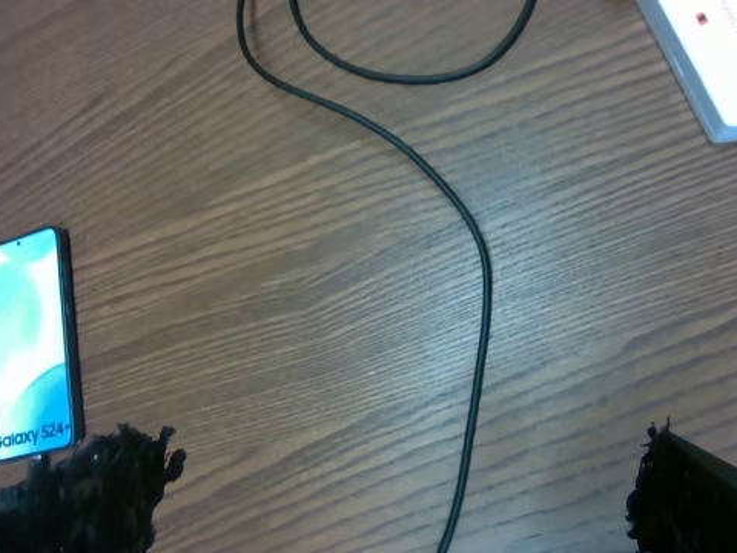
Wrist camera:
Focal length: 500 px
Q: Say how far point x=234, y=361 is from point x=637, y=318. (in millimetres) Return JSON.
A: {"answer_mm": 238}
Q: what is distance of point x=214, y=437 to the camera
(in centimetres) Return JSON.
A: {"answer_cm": 32.0}
